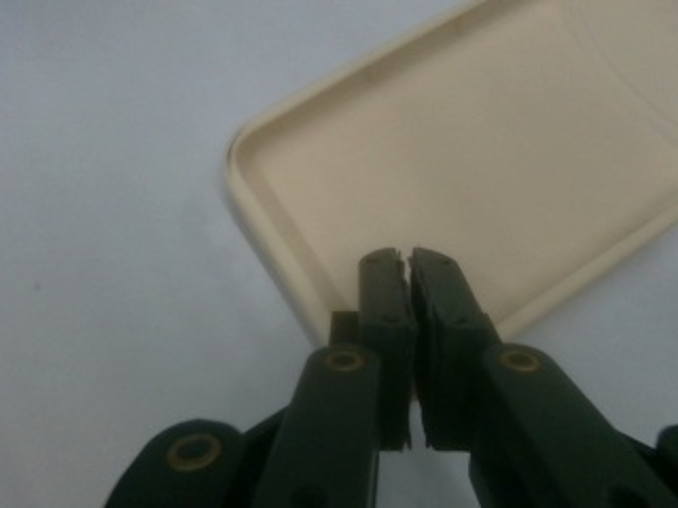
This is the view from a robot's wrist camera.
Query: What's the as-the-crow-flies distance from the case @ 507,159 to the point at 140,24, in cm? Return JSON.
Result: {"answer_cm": 11.8}
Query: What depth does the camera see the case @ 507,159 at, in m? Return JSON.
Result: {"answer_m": 0.126}
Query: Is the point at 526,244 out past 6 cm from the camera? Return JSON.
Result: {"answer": true}
